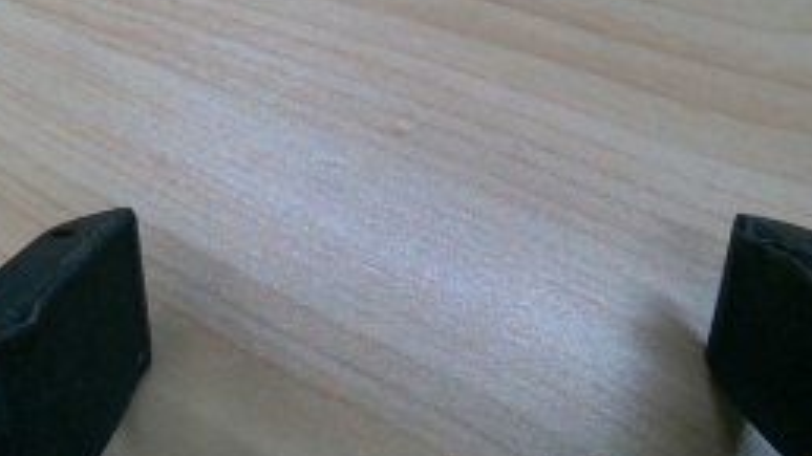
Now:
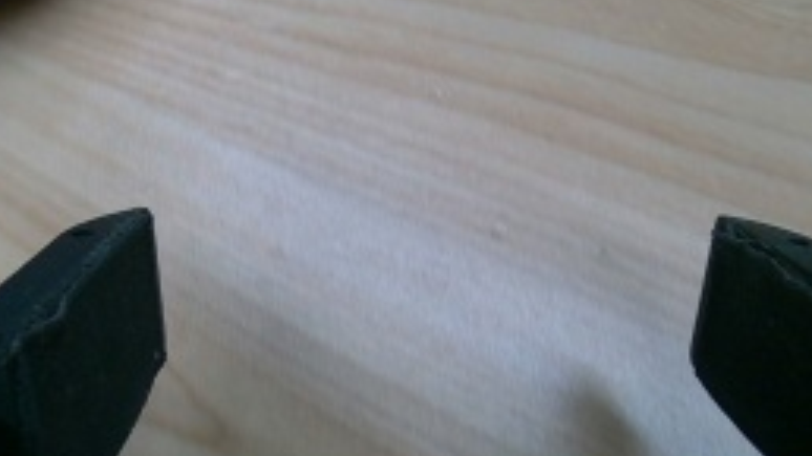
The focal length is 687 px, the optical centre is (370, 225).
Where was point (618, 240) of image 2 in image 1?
[533, 135]
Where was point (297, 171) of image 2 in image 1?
[185, 74]
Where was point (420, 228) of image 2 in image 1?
[315, 128]
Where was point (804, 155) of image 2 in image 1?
[743, 42]
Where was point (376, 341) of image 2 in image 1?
[260, 247]
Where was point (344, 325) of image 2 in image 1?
[227, 231]
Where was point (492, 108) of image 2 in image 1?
[402, 3]
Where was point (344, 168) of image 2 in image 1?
[236, 69]
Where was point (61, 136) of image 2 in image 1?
out of view
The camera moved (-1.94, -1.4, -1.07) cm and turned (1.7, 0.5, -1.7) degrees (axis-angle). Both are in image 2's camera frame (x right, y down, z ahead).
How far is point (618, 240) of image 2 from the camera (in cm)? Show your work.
Same point in image 1: (533, 135)
Lens distortion: small
Without the rotation = (533, 135) rotated by (-1.7, -0.5, 1.7) degrees = (528, 161)
Parallax in x = 528 − 618 = -90 px
Pixels from centre = 528 − 370 = 158 px
Depth = (focal length × move right − pixels from centre × move ahead) ÷ parallax = (687 × (-1.94) − 158 × (-1.07)) ÷ (-90) = (-1332.78 − (-169.06)) ÷ (-90) = -1163.72 ÷ (-90) = 12.9 cm
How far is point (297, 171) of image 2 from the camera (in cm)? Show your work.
Same point in image 1: (185, 74)
Lens distortion: small
Without the rotation = (185, 74) rotated by (-1.7, -0.5, 1.7) degrees = (184, 89)
Parallax in x = 184 − 297 = -113 px
Pixels from centre = 184 − 370 = -186 px
Depth = (focal length × move right − pixels from centre × move ahead) ÷ parallax = (687 × (-1.94) − (-186) × (-1.07)) ÷ (-113) = (-1332.78 − 199.02) ÷ (-113) = -1531.8 ÷ (-113) = 13.6 cm
